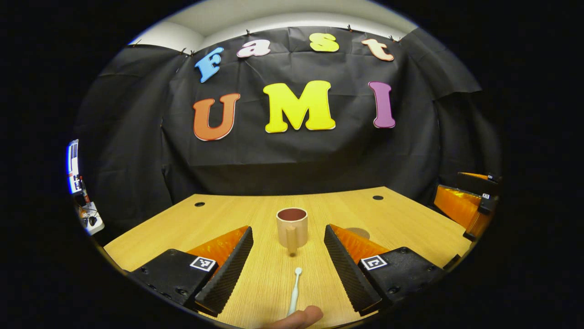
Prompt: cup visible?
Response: yes

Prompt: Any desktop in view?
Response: yes

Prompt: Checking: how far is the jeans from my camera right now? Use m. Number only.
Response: no jeans visible

